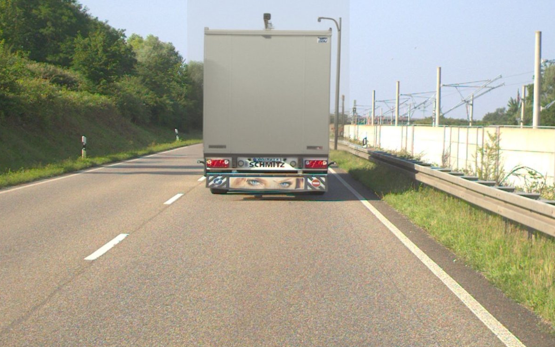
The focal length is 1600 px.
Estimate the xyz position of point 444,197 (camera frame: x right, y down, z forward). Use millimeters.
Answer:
(2957, 419, 28396)

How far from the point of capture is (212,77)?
2947 centimetres

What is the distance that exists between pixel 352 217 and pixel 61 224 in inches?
186

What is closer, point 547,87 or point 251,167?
point 251,167

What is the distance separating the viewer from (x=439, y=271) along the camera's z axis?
53.1 feet

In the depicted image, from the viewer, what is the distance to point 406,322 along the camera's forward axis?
12.1 metres

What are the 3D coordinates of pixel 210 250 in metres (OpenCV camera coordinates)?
(-0.76, 0.87, 18.39)

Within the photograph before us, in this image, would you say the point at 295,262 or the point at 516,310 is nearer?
the point at 516,310

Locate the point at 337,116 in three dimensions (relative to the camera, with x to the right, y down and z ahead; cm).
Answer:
(112, -106, 2985)

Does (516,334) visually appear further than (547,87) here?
No

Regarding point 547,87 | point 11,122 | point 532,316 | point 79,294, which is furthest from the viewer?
point 547,87

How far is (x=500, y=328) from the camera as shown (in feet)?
38.3

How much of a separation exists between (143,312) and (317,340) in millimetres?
2062

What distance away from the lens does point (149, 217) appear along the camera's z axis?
79.1ft

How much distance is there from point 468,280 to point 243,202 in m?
14.0

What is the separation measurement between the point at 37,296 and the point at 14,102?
4998 cm

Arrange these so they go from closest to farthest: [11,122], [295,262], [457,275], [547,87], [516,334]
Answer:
[516,334], [457,275], [295,262], [11,122], [547,87]

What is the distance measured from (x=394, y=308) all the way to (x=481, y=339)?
6.33 ft

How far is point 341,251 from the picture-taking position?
18.5m

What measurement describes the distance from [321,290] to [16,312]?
120 inches

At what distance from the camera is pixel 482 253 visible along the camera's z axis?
17.0m

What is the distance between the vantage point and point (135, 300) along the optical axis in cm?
1349

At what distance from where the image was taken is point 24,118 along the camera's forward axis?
6441cm
